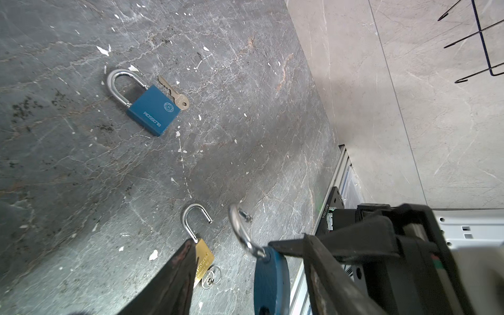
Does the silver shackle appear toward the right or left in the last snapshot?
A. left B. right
A
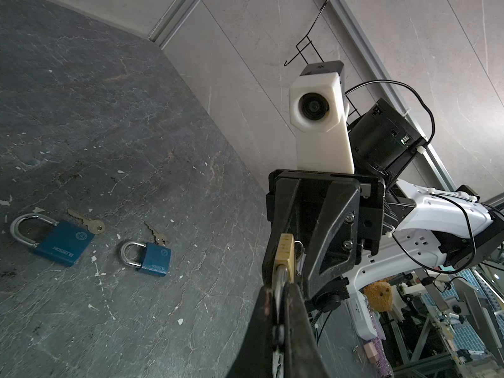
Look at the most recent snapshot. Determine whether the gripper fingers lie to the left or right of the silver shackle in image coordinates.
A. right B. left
A
